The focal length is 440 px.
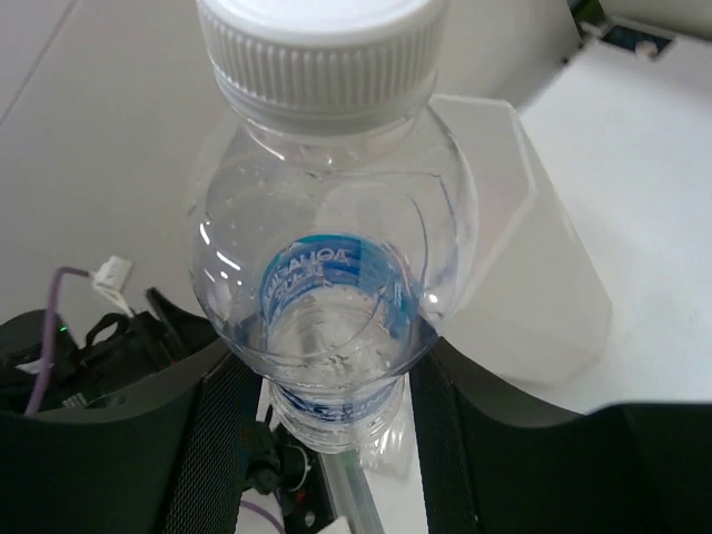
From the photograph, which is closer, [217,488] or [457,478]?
[457,478]

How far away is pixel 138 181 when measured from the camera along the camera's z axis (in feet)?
2.087

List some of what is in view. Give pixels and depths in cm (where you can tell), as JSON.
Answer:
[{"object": "bottle", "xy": [335, 279]}, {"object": "bin", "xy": [534, 279], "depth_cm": 31.6}]

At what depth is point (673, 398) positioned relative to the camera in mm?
414

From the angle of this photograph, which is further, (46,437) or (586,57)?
(586,57)

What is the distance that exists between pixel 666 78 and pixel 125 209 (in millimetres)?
768

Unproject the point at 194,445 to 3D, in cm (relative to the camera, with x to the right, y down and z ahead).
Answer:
(-3.1, 3.3, 8.4)

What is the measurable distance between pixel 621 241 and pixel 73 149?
704 mm

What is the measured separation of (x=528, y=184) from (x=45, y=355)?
42.9cm

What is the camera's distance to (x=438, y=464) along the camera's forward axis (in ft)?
0.304

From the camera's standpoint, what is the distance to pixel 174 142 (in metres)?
0.615

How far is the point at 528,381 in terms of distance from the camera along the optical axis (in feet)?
1.596

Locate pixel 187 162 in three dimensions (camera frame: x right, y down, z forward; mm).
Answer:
(-250, -164, 641)

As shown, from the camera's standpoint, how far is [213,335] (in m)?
0.485

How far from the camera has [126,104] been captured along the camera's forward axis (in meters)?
0.560

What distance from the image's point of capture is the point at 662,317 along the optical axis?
44.7 cm

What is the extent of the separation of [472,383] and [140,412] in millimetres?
61
